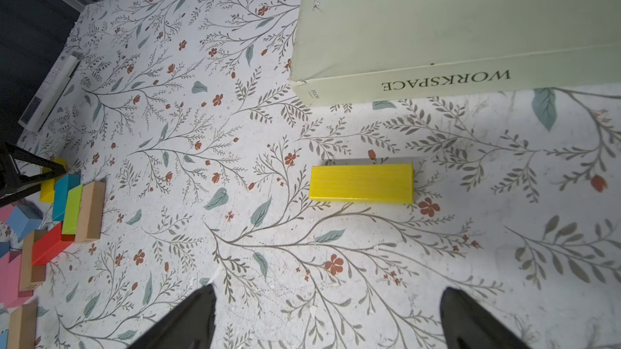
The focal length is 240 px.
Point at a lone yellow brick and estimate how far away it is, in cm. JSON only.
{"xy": [362, 183], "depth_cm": 20.4}
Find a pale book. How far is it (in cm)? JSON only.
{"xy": [443, 10], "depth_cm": 19.2}
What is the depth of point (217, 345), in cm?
22.1
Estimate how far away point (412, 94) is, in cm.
21.7
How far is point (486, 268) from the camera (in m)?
0.170
